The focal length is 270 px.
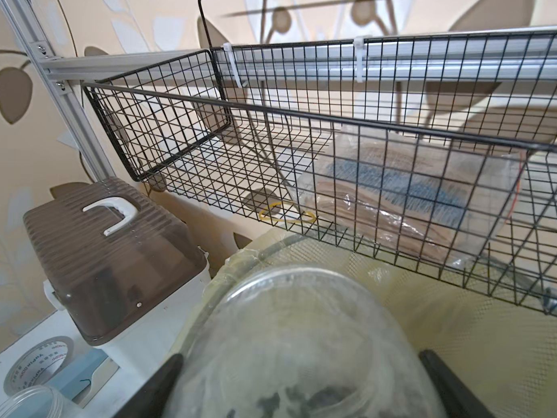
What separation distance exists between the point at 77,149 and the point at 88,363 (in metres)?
0.474

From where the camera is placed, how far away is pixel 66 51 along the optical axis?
0.581m

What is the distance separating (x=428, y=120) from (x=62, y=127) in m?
0.774

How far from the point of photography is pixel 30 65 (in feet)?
1.997

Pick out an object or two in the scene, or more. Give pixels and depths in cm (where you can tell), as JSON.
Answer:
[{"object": "tea leaves", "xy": [281, 408], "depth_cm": 6.4}, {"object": "held jar", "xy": [301, 315]}]

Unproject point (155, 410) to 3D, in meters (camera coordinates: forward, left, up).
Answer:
(0.078, 0.034, -0.054)

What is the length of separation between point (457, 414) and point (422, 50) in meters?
0.244

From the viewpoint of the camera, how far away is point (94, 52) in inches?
20.82

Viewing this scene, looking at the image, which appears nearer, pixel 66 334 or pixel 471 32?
pixel 471 32

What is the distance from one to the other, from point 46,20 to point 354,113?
2.100ft

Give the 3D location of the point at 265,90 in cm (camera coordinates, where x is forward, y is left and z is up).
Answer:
(33.6, 1.4, 13.4)

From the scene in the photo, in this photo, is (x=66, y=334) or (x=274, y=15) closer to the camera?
(x=274, y=15)

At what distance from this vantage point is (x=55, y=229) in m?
0.502

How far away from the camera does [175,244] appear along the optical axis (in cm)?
46.1

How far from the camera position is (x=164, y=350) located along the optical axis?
1.549ft

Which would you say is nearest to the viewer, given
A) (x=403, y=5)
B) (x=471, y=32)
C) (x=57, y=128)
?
(x=471, y=32)

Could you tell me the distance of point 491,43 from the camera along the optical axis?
19.3 centimetres

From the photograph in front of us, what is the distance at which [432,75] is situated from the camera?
22.6 cm
